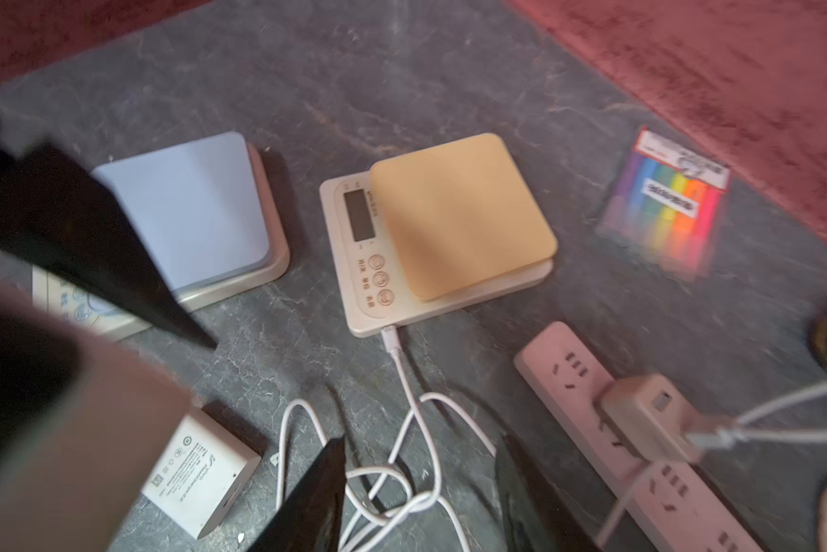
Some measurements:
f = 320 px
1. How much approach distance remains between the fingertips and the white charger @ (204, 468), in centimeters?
6.1 cm
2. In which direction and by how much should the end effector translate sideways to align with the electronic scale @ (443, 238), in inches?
right: 0.7 in
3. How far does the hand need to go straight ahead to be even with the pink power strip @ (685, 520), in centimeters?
5.2 cm
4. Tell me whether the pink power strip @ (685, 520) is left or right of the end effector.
right
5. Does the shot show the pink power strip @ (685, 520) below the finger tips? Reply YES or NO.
YES
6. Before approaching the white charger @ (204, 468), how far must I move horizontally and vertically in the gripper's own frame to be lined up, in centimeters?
left: 13.1 cm; down: 9.6 cm
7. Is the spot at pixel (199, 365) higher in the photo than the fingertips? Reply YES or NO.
YES
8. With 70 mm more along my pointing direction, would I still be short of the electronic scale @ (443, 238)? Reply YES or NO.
YES
